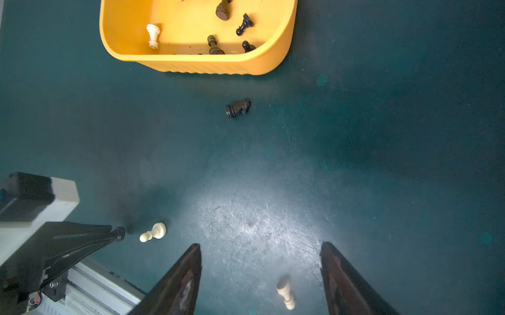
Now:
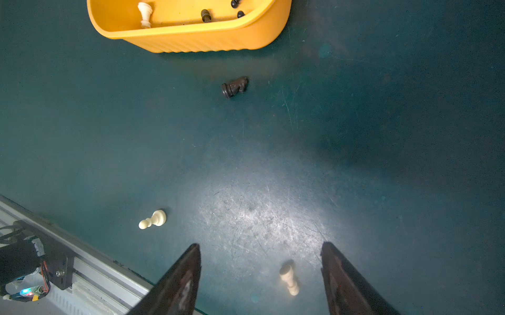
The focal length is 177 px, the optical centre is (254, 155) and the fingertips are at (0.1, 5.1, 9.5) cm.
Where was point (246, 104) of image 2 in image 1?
[248, 124]
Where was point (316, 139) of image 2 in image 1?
[313, 160]
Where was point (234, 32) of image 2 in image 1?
[240, 63]
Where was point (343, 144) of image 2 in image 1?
[338, 166]
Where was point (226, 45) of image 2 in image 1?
[230, 70]
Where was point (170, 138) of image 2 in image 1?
[172, 154]
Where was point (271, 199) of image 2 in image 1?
[269, 215]
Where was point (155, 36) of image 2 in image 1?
[166, 61]
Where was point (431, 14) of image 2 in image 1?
[416, 54]
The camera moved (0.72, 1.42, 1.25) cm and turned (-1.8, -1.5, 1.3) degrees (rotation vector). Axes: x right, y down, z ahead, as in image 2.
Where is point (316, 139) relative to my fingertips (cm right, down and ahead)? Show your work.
Same point in image 1: (313, 160)
Lens distortion: small, but non-square pixels can throw off triangulation
Depth ≈ 19.8 cm
Right of the camera ≈ 6.8 cm
Down from the camera ≈ -1.7 cm
From the fingertips = (right, down, depth) - fingertips = (6.8, -1.7, 19.8) - (0.1, 5.1, 9.5) = (6.7, -6.8, 10.3) cm
Is that point where the fingertips would close? no
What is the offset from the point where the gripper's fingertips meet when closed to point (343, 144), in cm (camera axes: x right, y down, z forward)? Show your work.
Same point in image 1: (338, 166)
Lens distortion: small, but non-square pixels can throw off triangulation
Depth ≈ 18.9 cm
Right of the camera = (x - centre x) · depth / focal length = (343 - 254) · 18.9 / 177 = 9.5 cm
Down from the camera = (y - centre y) · depth / focal length = (144 - 155) · 18.9 / 177 = -1.2 cm
From the fingertips = (right, down, depth) - fingertips = (9.5, -1.2, 18.9) - (0.1, 5.1, 9.5) = (9.4, -6.3, 9.4) cm
Is that point where the fingertips would close? no
